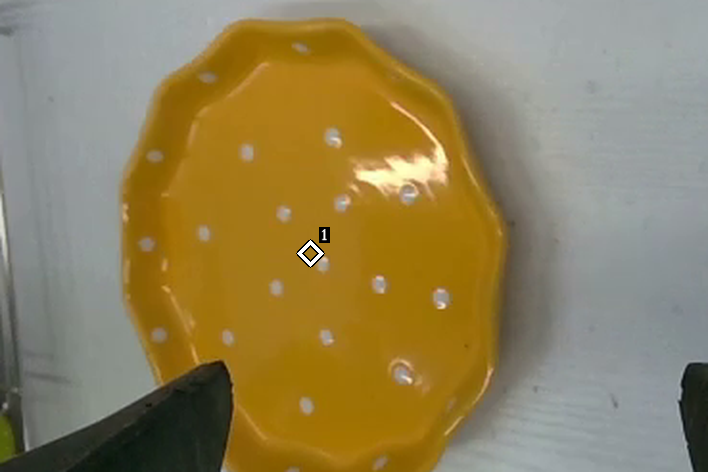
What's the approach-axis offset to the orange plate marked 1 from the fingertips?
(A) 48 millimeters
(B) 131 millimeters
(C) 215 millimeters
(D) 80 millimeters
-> (B)
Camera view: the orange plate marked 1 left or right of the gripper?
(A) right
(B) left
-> (B)
